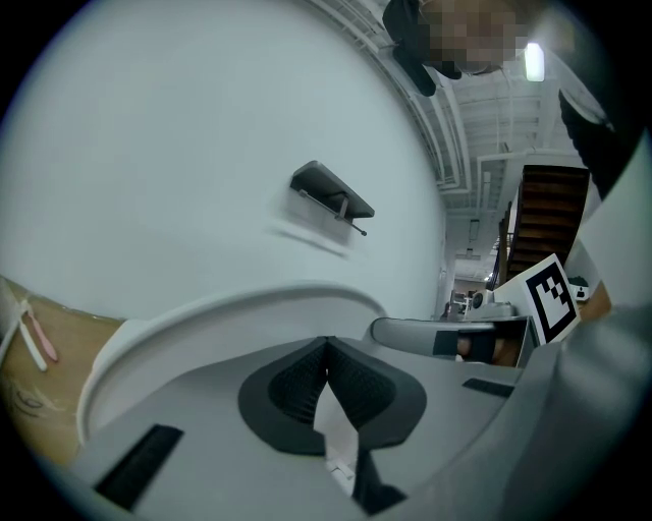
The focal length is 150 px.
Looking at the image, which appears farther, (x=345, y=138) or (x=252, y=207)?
(x=345, y=138)

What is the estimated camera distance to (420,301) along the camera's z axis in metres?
1.405

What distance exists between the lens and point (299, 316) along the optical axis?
43.2 cm

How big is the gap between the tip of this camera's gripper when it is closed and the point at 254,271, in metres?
0.296

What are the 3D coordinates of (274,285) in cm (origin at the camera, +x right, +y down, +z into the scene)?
(-12.8, 6.1, 38.2)

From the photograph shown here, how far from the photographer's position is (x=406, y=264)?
1021 millimetres

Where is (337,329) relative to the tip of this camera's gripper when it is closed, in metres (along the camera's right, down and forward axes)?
(0.041, 0.204, 0.449)

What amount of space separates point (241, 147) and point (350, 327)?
2.322 feet

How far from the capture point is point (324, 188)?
41.4cm

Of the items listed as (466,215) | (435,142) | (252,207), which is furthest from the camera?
(466,215)

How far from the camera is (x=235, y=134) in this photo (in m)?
0.276

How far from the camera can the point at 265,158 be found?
0.334 meters

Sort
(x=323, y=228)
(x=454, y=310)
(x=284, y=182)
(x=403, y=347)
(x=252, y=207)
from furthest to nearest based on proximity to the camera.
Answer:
(x=454, y=310) > (x=323, y=228) > (x=284, y=182) > (x=252, y=207) > (x=403, y=347)

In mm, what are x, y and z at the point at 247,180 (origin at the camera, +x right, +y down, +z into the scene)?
(-181, -190, 314)

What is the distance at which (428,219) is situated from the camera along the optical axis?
1.447m

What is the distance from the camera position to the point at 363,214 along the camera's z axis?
517 millimetres

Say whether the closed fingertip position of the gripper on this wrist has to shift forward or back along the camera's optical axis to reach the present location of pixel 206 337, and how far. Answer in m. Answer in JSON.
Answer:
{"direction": "forward", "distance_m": 0.151}

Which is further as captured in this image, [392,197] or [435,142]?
[435,142]

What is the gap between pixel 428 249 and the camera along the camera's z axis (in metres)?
1.499

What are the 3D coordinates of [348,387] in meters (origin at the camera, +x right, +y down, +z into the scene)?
(0.015, 0.077, 0.079)

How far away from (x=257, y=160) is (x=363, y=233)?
0.383m

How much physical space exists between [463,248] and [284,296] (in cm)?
553.4

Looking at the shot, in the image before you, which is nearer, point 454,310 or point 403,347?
point 403,347

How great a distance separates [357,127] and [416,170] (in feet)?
2.988

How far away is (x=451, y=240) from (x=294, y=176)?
4527mm

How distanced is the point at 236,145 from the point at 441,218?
2.913 metres

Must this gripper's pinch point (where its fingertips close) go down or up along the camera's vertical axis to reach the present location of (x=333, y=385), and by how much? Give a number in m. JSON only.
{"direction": "down", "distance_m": 0.034}
